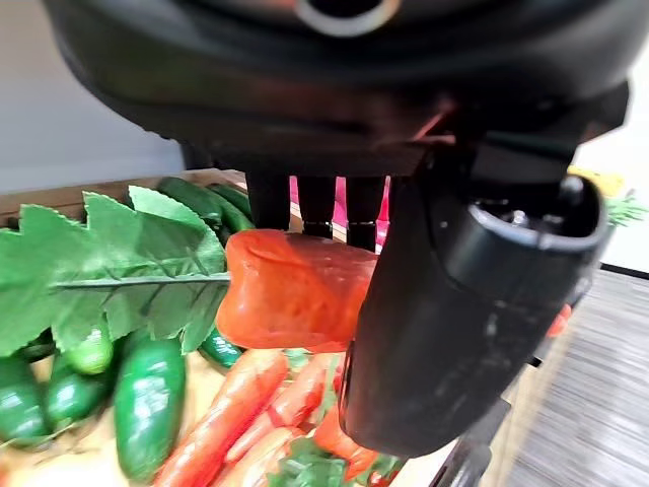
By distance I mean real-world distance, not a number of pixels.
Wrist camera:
Input: How far are the point at <346, 327> and the point at <363, 400> from each other?
Output: 21 millimetres
Input: What's the camera's distance to the point at <220, 316>?
Output: 95 millimetres
Input: How far from the camera would you say the point at <363, 400> is?
Output: 88 millimetres
Input: which is deeper the point at <570, 465> or the point at <174, 230>
Output: The point at <570, 465>
Input: From the point at <164, 377>, how far is the point at <220, 316>?
Output: 171 millimetres
Input: What distance is the point at <339, 77> from the camera at?
Output: 45 millimetres
